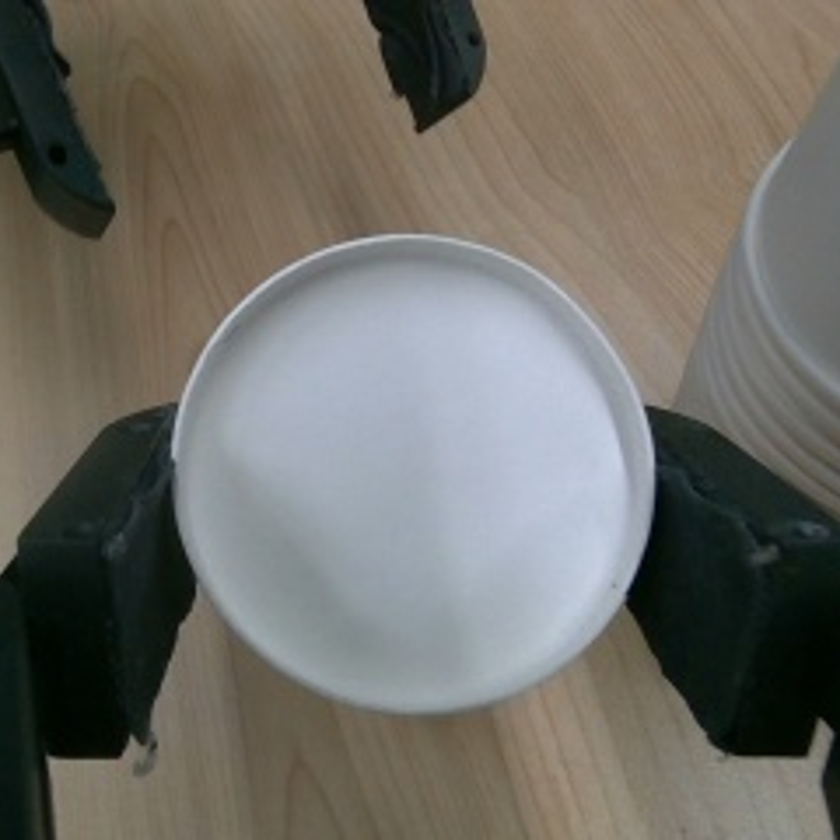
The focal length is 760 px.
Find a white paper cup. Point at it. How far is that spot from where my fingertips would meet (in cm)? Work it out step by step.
Where the fingertips would meet: at (398, 463), depth ≈ 11.2 cm
White paper cup: at (414, 449), depth ≈ 8.5 cm
Ahead = object depth − fingertip depth = 8.5 − 11.2 = -2.7 cm
Right of the fingertips ≈ 0.0 cm
Down from the fingertips ≈ -0.3 cm
Straight-line distance = √(ahead² + right² + down²) = √((-2.7)² + 0.0² + (-0.3)²) = 2.7 cm
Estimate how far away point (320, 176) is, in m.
0.271
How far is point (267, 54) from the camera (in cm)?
31.0
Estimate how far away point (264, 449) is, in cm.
8.6
